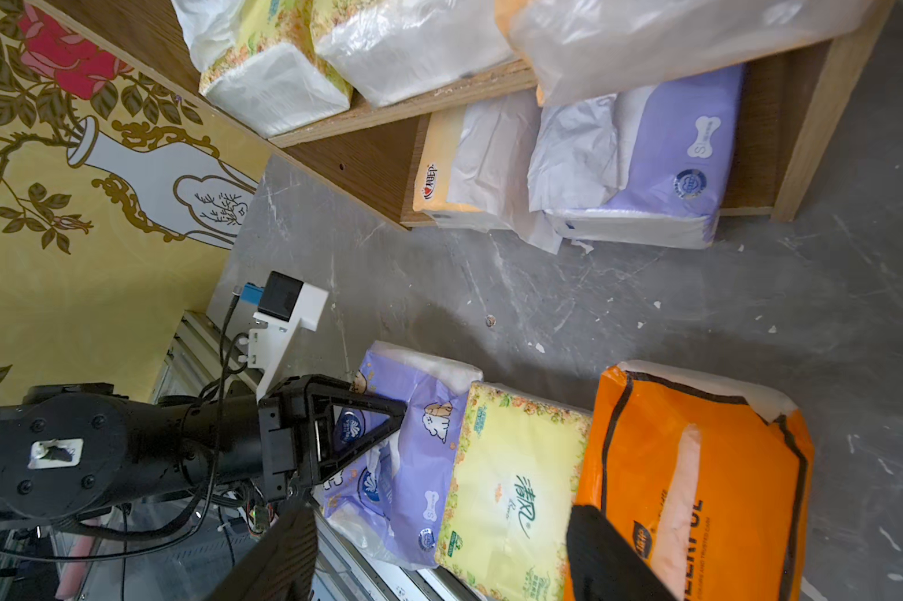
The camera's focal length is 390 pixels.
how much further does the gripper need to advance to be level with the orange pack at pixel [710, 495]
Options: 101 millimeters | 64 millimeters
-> 64 millimeters
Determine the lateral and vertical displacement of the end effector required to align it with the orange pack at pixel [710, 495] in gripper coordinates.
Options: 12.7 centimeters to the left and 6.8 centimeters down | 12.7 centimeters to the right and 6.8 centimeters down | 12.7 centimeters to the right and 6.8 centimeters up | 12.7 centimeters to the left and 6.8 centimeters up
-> 12.7 centimeters to the right and 6.8 centimeters down
